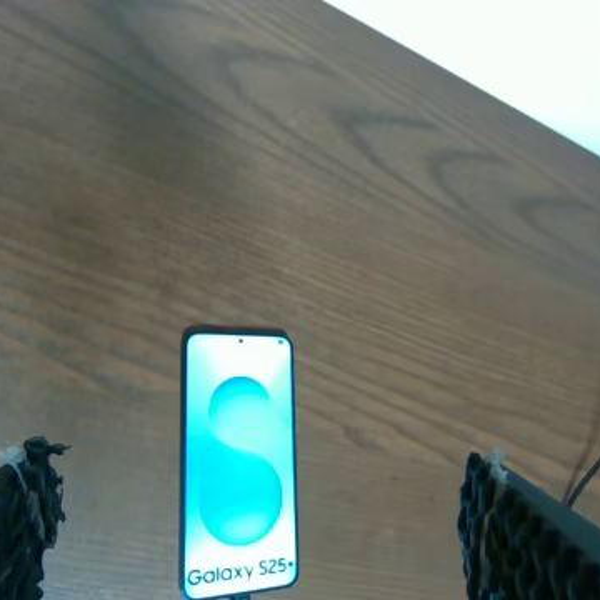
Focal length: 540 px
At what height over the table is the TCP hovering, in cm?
About 23.9 cm.
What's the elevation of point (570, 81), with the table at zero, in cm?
About 5.3 cm.
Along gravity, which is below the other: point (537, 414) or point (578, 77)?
Point (537, 414).
